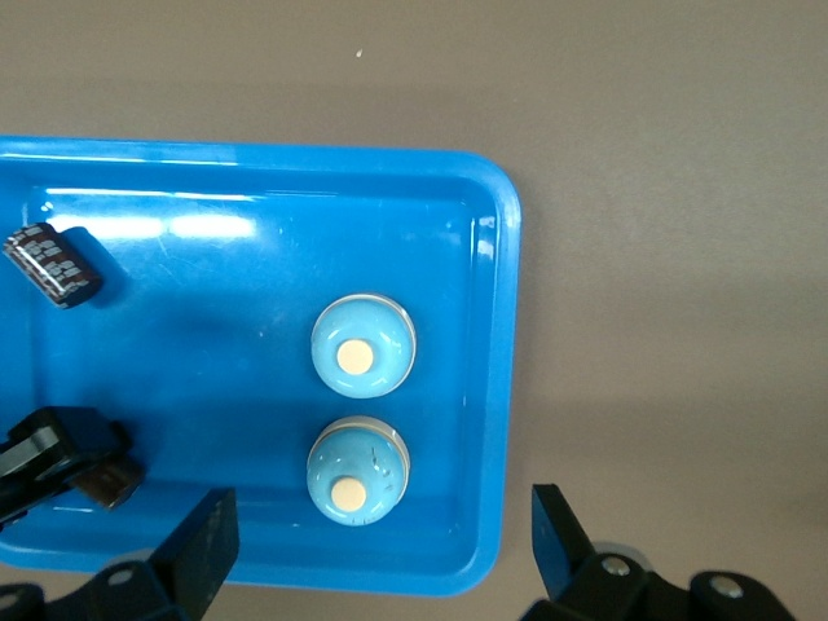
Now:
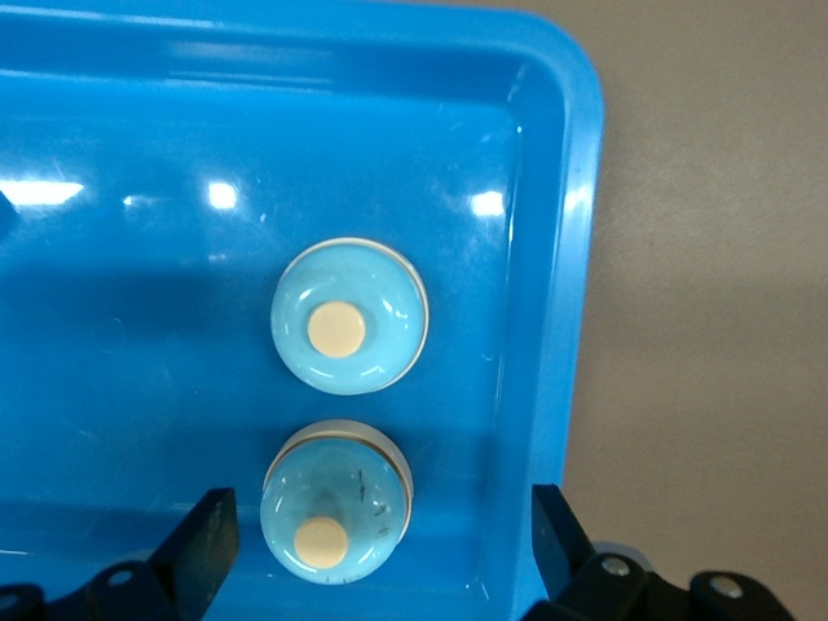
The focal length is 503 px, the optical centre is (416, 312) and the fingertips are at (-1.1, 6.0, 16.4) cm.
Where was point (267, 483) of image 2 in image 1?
[310, 458]
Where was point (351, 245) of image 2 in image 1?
[362, 300]
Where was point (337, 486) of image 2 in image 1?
[357, 459]
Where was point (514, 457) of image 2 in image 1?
[475, 439]
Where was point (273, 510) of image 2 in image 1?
[316, 474]
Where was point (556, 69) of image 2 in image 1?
[490, 186]
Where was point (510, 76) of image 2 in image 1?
[461, 189]
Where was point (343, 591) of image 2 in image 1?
[363, 535]
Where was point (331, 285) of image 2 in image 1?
[350, 328]
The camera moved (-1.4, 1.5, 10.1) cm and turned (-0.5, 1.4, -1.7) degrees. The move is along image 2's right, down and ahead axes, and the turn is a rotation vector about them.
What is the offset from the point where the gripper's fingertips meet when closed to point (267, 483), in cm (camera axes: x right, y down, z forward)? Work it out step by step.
In image 1: (310, 458)
Lens distortion: small
With the camera's turn undone = (310, 458) rotated by (0.5, -1.4, 1.7) degrees = (293, 451)
Disparity in y = 451 - 483 = -32 px
Pixels from centre = 451 - 312 = 139 px
Depth = (focal length * move down - pixels from centre * move ahead) / disparity = (503 * 1.5 - 139 * 10.1) / (-32) = (754.5 - 1403.9) / (-32) = -649.4 / (-32) = 20.3 cm
Right of the camera = (x - centre x) * depth / focal length = (267 - 416) * 20.3 / 503 = -6.0 cm
Down from the camera = (y - centre y) * depth / focal length = (483 - 312) * 20.3 / 503 = 6.9 cm
From the fingertips = (right, down, depth) - fingertips = (-6.0, 6.9, 20.3) - (-1.1, 6.0, 16.4) = (-4.9, 0.9, 3.9) cm
Between the fingers? no
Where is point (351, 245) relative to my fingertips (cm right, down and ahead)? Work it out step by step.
In image 1: (362, 300)
Lens distortion: small
With the camera's turn undone = (362, 300) rotated by (0.5, -1.4, 1.7) degrees = (350, 294)
Disparity in y = 294 - 245 = 49 px
Pixels from centre = 294 - 312 = -18 px
Depth = (focal length * move down - pixels from centre * move ahead) / disparity = (503 * 1.5 - (-18) * 10.1) / 49 = (754.5 - (-181.8)) / 49 = 936.3 / 49 = 19.1 cm
Right of the camera = (x - centre x) * depth / focal length = (351 - 416) * 19.1 / 503 = -2.5 cm
Down from the camera = (y - centre y) * depth / focal length = (245 - 312) * 19.1 / 503 = -2.5 cm
From the fingertips = (right, down, depth) - fingertips = (-2.5, -2.5, 19.1) - (-1.1, 6.0, 16.4) = (-1.4, -8.5, 2.7) cm
Between the fingers? no
